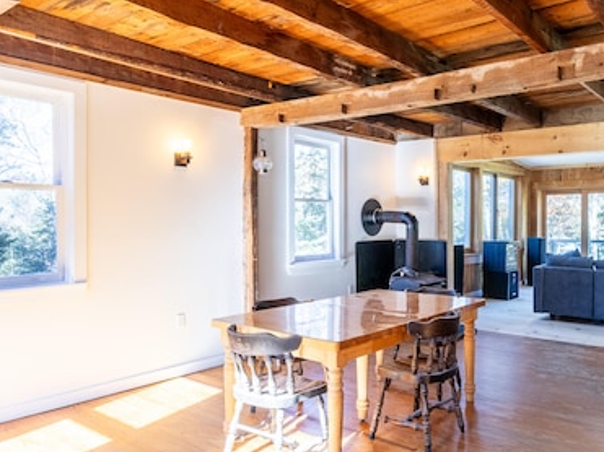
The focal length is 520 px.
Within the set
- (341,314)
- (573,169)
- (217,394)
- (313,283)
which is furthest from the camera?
(573,169)

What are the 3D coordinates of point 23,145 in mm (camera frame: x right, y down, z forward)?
(-1940, -563, 4048)

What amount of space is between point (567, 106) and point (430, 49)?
2.67 m

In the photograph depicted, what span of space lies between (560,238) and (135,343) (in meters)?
9.21

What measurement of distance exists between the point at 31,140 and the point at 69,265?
0.94 meters

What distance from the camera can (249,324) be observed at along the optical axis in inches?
124

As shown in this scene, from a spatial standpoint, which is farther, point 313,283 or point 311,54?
point 313,283

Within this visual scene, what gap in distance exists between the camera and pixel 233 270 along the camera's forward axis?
17.1 feet

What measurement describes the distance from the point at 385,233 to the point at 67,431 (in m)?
4.61

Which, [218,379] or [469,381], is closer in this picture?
[469,381]

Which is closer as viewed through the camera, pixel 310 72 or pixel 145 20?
pixel 145 20

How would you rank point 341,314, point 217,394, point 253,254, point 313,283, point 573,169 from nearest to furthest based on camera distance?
point 341,314 < point 217,394 < point 253,254 < point 313,283 < point 573,169

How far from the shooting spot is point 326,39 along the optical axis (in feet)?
11.8

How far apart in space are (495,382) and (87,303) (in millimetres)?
3336

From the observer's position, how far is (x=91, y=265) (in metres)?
4.26

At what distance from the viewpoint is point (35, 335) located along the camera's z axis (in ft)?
13.0

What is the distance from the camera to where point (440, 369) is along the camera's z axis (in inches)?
121

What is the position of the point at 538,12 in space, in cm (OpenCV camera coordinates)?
(140, -127, 296)

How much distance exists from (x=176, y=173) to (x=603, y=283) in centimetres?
516

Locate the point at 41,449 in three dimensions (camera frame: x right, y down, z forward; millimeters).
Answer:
(-1529, 1342, 3313)

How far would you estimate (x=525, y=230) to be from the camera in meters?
10.6

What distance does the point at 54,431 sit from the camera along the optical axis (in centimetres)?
360

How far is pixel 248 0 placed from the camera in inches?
119
